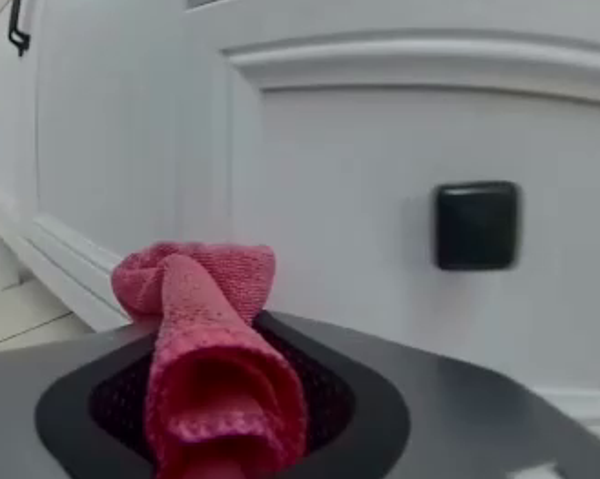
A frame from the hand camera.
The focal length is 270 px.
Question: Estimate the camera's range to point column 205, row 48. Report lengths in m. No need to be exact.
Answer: Around 0.13m.

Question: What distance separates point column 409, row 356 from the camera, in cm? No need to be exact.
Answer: That's 8cm.

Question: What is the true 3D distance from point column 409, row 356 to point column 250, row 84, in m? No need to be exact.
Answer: Approximately 0.14m.

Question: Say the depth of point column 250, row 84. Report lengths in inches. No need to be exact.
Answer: About 5in.

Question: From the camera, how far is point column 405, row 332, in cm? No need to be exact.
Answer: 15cm or so.

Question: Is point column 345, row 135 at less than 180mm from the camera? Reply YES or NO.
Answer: YES

